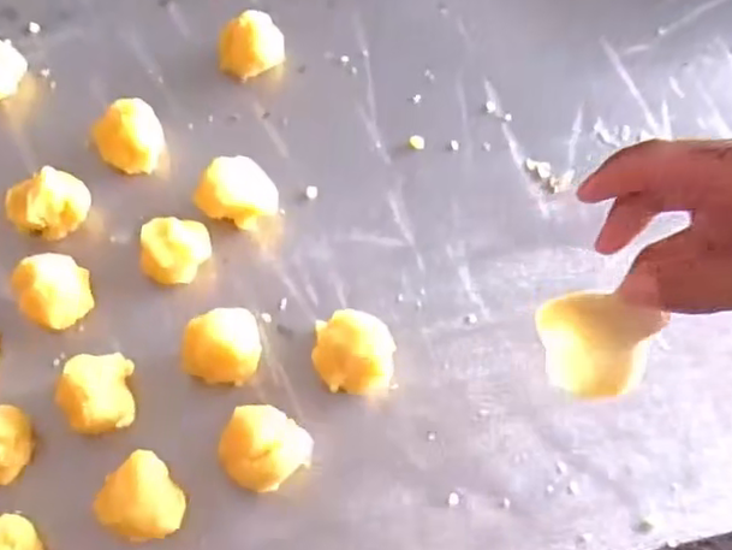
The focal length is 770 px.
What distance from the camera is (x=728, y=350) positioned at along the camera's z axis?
36.2 cm

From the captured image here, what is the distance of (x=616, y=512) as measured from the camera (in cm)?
32.9

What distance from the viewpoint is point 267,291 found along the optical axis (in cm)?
37.0

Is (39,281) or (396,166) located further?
(396,166)

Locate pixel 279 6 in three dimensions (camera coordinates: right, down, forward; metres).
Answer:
(-0.050, -0.155, 0.442)

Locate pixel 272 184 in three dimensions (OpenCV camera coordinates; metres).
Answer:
(-0.047, -0.045, 0.384)

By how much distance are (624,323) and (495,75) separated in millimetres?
189

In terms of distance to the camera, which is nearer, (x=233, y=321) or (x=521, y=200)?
(x=233, y=321)

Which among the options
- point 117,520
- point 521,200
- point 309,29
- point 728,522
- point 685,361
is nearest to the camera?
point 117,520

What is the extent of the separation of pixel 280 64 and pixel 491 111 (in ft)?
0.39

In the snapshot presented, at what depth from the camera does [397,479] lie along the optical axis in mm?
331

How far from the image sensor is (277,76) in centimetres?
42.4

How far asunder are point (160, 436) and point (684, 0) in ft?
1.26

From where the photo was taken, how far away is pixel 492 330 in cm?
36.3

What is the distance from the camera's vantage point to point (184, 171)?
1.299 feet

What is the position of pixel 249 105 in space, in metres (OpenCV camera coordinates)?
(-0.063, -0.092, 0.416)

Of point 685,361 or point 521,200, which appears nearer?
point 685,361

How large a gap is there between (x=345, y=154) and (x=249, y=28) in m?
0.09

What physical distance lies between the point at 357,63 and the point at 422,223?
0.10 meters

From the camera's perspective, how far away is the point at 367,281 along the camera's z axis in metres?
0.38

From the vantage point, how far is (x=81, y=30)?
435mm

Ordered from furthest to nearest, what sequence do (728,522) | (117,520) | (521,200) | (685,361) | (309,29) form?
(309,29)
(521,200)
(685,361)
(728,522)
(117,520)

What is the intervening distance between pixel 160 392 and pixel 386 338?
0.10 m
